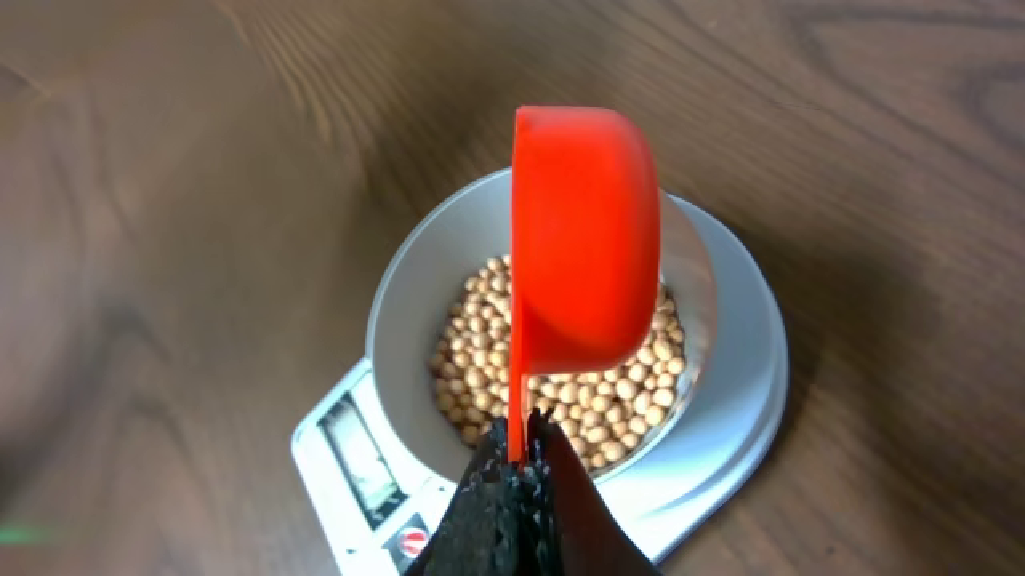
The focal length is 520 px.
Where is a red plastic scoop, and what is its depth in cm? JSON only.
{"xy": [585, 186], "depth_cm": 10.1}
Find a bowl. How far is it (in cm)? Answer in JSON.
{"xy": [460, 234], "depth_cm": 21.1}
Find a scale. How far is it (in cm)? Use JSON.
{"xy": [378, 496], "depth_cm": 23.2}
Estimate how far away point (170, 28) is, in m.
0.625
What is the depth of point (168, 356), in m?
0.354
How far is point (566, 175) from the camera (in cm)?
10.2
